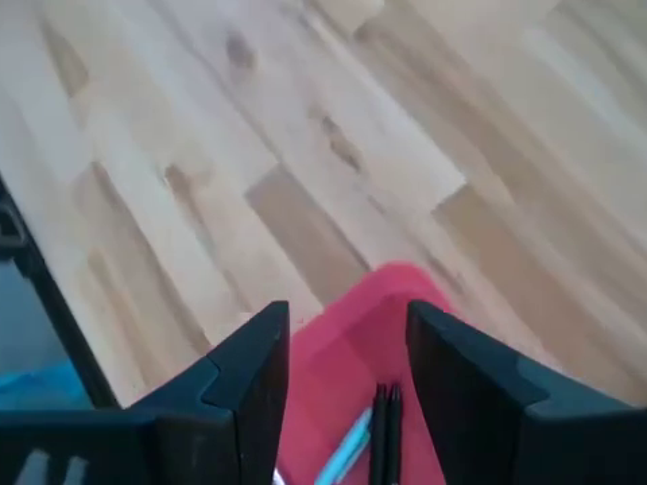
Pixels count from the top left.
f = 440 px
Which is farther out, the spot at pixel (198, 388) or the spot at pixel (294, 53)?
The spot at pixel (294, 53).
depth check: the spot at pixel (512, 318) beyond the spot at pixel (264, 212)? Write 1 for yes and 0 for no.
0
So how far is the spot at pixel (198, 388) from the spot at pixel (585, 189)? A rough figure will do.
~29 cm.
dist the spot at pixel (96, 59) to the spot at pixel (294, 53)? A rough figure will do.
~20 cm.
